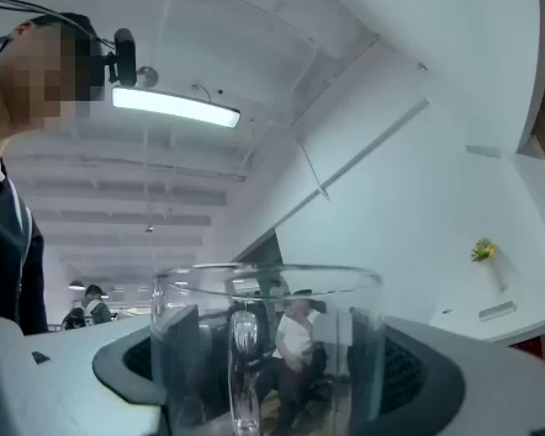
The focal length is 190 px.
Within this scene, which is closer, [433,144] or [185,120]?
[433,144]

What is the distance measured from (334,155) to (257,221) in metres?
1.67

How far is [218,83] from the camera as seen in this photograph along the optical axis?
175.0cm

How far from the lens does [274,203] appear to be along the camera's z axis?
262.0 centimetres

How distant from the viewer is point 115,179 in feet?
9.38

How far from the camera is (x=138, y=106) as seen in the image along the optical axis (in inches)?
46.12

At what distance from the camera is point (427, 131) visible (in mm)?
1056

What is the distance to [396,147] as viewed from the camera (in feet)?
4.18

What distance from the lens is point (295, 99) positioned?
212.1 cm

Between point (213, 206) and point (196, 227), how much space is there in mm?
1245

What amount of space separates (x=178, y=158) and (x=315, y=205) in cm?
214.1

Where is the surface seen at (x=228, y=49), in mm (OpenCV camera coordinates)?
(-429, -1651, 1425)

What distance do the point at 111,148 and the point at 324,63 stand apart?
3045 millimetres

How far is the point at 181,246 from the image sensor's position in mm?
5548

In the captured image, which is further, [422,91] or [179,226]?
[179,226]

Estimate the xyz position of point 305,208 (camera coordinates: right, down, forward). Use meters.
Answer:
(0.385, -0.108, 2.168)

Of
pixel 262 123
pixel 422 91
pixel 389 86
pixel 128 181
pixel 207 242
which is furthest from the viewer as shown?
pixel 207 242
